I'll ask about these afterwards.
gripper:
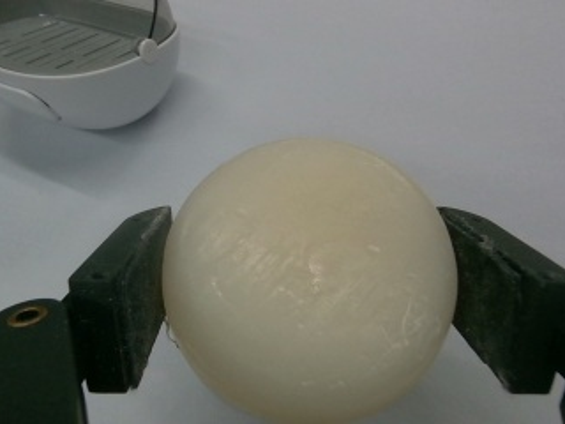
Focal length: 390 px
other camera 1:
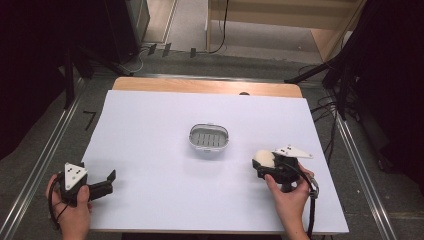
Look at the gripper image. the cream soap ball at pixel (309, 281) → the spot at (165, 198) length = 12.6cm
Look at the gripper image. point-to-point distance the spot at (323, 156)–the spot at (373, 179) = 1.2cm
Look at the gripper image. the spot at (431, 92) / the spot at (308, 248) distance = 16.1cm
